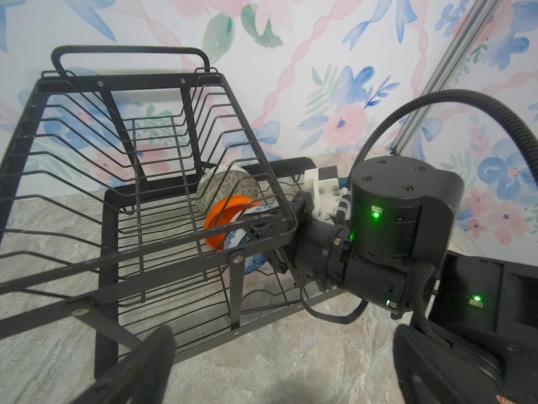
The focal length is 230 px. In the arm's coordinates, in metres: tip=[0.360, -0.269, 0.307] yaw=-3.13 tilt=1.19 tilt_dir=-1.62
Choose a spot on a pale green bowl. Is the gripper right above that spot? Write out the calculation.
Pale green bowl: pixel (227, 189)
Where the gripper would land: (248, 395)
Gap right in the image: about -0.066 m
Gap up in the image: about 0.261 m
Image right, in the arm's axes = (cos(yaw), sin(yaw)) = (cos(-3.13), sin(-3.13)) = (-1.000, -0.012)
Image up, in the arm's axes = (-sin(yaw), cos(yaw)) = (0.012, -1.000)
Move = gap right * image right + gap up * image up = -0.066 * (-1.000, -0.012) + 0.261 * (0.012, -1.000) = (0.069, -0.260) m
New position = tip + move = (0.360, -0.269) + (0.069, -0.260) = (0.429, -0.529) m
Length of the move = sqrt(0.069^2 + (-0.260)^2) = 0.269 m
Lined up (within 0.02 m)? 0.269 >= 0.02, so no
